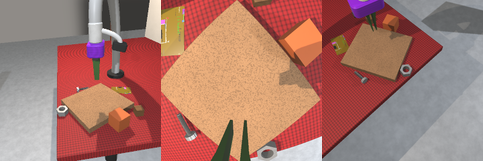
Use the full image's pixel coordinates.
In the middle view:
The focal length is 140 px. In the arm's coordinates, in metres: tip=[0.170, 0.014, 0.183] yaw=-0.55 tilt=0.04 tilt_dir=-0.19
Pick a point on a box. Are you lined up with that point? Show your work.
Box: pixel (238, 82)
Going straight down, the gripper lands at: (241, 91)
Error right in the image: about -0.005 m
Error up in the image: about 0.014 m
Image right, in the arm's axes = (cos(yaw), sin(yaw)) = (cos(-0.55), sin(-0.55)) = (0.853, -0.523)
Image up, in the arm's axes = (-sin(yaw), cos(yaw)) = (0.523, 0.853)
Move = error right * image right + error up * image up = -0.005 * (0.853, -0.523) + 0.014 * (0.523, 0.853) = (0.003, 0.015) m
New position = tip + move = (0.170, 0.014) + (0.003, 0.015) = (0.173, 0.029) m
Distance to move = sqrt(0.003^2 + 0.015^2) = 0.015 m
Lined up (within 0.02 m)? 0.015 < 0.02, so yes
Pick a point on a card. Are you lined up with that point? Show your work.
Card: pixel (171, 31)
Going straight down, the gripper lands at: (241, 91)
Error right in the image: about -0.123 m
Error up in the image: about 0.099 m
Image right, in the arm's axes = (cos(yaw), sin(yaw)) = (cos(-0.55), sin(-0.55)) = (0.853, -0.523)
Image up, in the arm's axes = (-sin(yaw), cos(yaw)) = (0.523, 0.853)
Move = error right * image right + error up * image up = -0.123 * (0.853, -0.523) + 0.099 * (0.523, 0.853) = (-0.053, 0.149) m
New position = tip + move = (0.170, 0.014) + (-0.053, 0.149) = (0.117, 0.163) m
Distance to move = sqrt((-0.053)^2 + 0.149^2) = 0.158 m
Lined up (within 0.02 m)? 0.158 >= 0.02, so no
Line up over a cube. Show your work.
Cube: pixel (302, 42)
Going straight down, the gripper lands at: (241, 91)
Error right in the image: about 0.083 m
Error up in the image: about 0.075 m
Image right, in the arm's axes = (cos(yaw), sin(yaw)) = (cos(-0.55), sin(-0.55)) = (0.853, -0.523)
Image up, in the arm's axes = (-sin(yaw), cos(yaw)) = (0.523, 0.853)
Move = error right * image right + error up * image up = 0.083 * (0.853, -0.523) + 0.075 * (0.523, 0.853) = (0.110, 0.021) m
New position = tip + move = (0.170, 0.014) + (0.110, 0.021) = (0.280, 0.035) m
Distance to move = sqrt(0.110^2 + 0.021^2) = 0.112 m
Lined up before the move (within 0.02 m)? 0.112 >= 0.02, so no
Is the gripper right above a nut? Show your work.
Nut: pixel (268, 154)
Going straight down, the gripper lands at: (241, 91)
Error right in the image: about 0.053 m
Error up in the image: about -0.141 m
Image right, in the arm's axes = (cos(yaw), sin(yaw)) = (cos(-0.55), sin(-0.55)) = (0.853, -0.523)
Image up, in the arm's axes = (-sin(yaw), cos(yaw)) = (0.523, 0.853)
Move = error right * image right + error up * image up = 0.053 * (0.853, -0.523) + (-0.141) * (0.523, 0.853) = (-0.029, -0.148) m
New position = tip + move = (0.170, 0.014) + (-0.029, -0.148) = (0.141, -0.134) m
Distance to move = sqrt((-0.029)^2 + (-0.148)^2) = 0.151 m
Lined up (within 0.02 m)? 0.151 >= 0.02, so no
